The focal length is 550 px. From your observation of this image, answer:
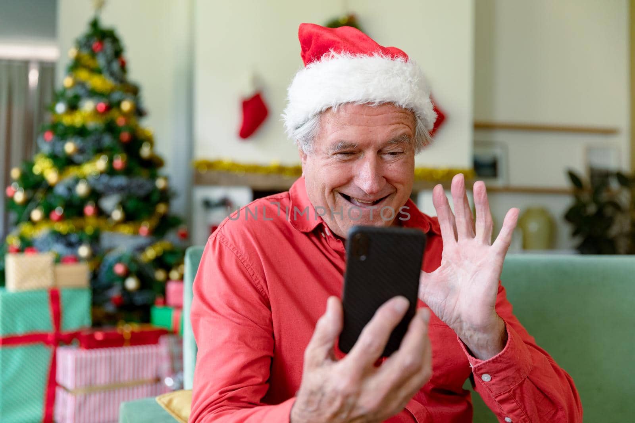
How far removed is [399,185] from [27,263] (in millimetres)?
2034

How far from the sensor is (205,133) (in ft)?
12.4

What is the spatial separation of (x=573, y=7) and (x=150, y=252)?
13.5ft

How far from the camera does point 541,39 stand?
4.71 m

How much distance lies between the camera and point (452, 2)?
4.22 metres

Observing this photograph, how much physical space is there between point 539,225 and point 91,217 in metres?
3.32

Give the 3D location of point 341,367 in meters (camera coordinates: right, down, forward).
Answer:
(0.03, 0.17, 0.59)

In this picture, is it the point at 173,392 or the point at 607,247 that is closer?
the point at 173,392

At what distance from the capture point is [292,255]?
1.03m

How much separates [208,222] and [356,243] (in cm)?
330

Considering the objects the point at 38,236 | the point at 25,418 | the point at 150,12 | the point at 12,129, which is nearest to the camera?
the point at 25,418

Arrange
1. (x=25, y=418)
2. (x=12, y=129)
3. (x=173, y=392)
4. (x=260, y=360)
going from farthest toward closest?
(x=12, y=129), (x=25, y=418), (x=173, y=392), (x=260, y=360)

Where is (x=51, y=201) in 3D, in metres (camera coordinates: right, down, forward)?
(-1.39, -0.05, 2.88)

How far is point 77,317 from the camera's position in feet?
8.29

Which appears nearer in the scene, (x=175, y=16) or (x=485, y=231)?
(x=485, y=231)

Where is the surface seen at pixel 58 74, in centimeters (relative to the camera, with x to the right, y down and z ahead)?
(-188, -99, 397)

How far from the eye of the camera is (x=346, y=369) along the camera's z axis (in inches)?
23.1

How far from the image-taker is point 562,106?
473cm

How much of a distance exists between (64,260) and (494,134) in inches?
137

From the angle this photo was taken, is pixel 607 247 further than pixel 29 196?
Yes

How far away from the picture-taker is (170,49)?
13.6 ft

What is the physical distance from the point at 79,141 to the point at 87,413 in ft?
4.65

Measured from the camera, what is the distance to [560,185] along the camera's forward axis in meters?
4.73
